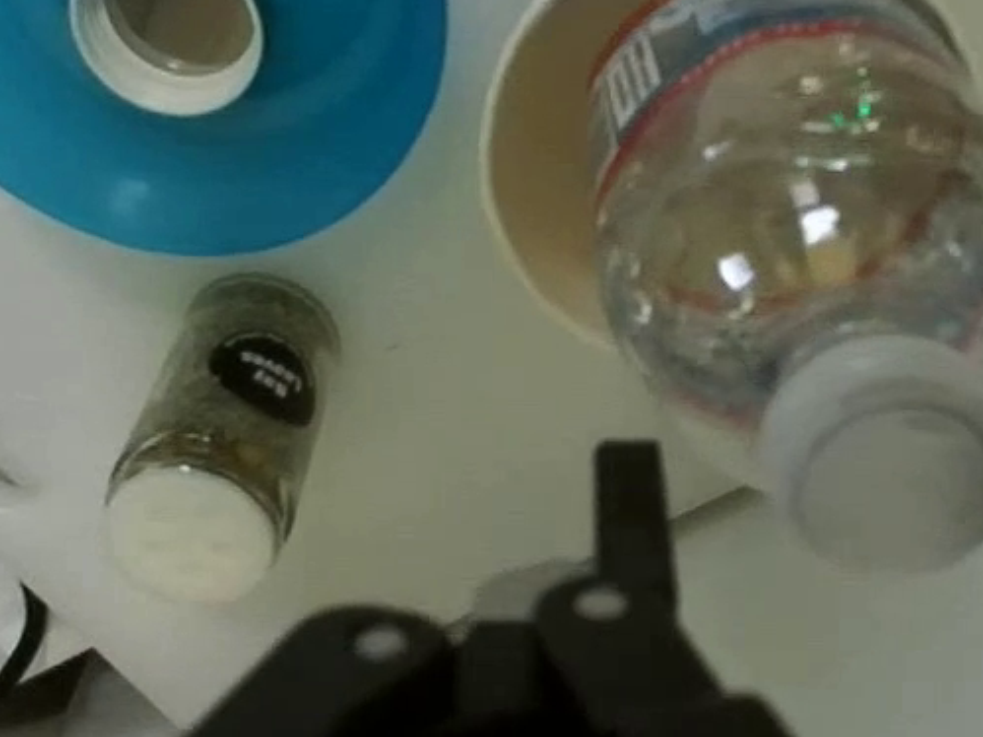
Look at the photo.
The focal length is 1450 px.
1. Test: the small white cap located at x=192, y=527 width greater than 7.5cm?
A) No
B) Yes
A) No
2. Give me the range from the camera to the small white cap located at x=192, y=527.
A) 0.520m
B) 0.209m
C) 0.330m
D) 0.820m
C) 0.330m
